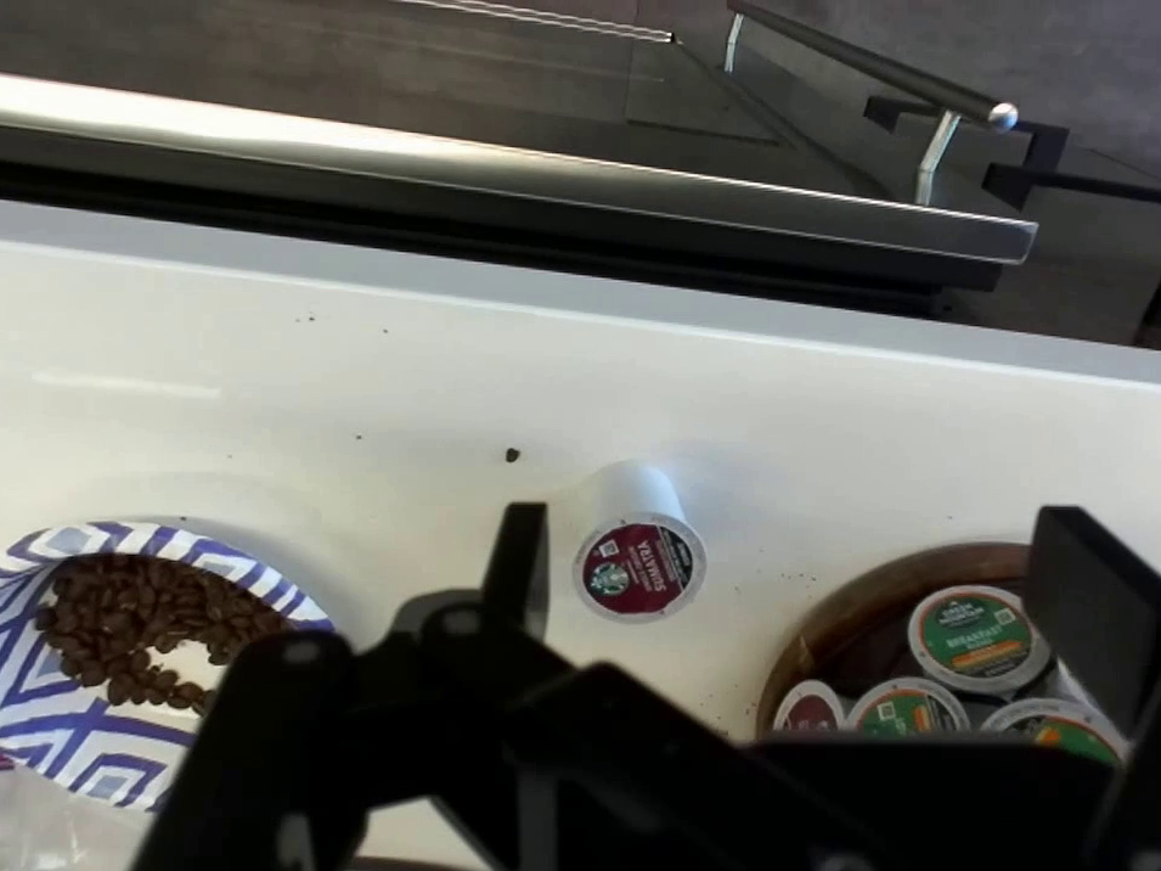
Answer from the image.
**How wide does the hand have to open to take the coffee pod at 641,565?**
Approximately 4.5 cm.

